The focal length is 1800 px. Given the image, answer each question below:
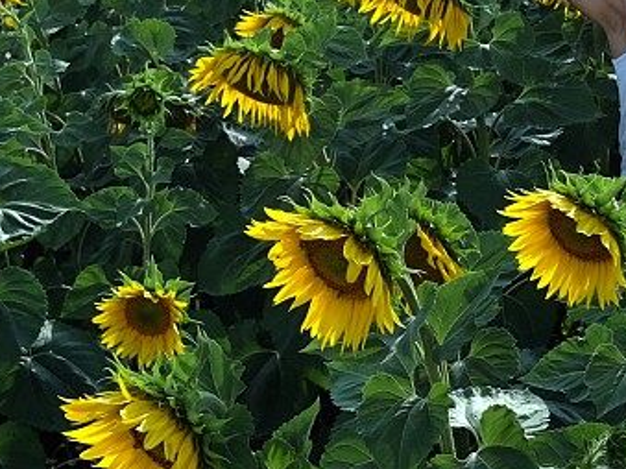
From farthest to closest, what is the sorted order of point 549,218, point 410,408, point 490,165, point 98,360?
point 490,165, point 98,360, point 549,218, point 410,408

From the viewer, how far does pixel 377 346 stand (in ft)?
8.04

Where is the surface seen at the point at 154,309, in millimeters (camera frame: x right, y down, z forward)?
(-256, 121, 2907)

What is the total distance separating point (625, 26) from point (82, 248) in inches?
51.9

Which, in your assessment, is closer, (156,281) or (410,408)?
(410,408)

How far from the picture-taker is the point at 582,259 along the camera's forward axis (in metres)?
2.57

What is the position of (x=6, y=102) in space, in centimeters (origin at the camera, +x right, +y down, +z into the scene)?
(-56, -24, 330)

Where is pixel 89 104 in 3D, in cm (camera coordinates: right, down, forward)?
(-51, -29, 409)

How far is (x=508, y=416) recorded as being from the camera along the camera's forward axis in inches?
88.7

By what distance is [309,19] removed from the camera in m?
3.66

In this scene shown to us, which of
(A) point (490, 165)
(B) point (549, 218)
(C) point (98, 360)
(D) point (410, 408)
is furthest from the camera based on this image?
(A) point (490, 165)

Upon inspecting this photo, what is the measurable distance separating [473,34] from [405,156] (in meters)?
0.42

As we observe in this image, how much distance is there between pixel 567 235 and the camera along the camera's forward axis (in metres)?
2.57

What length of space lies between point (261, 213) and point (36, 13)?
0.86 meters

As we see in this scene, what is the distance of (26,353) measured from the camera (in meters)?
3.27

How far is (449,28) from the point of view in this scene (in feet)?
12.5

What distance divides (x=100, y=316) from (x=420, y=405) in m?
0.90

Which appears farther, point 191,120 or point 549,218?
point 191,120

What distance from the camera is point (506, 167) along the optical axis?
13.2 ft

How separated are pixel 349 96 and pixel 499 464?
154 centimetres

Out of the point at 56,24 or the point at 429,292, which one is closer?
the point at 429,292

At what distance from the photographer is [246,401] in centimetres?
337

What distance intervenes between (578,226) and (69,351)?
47.6 inches
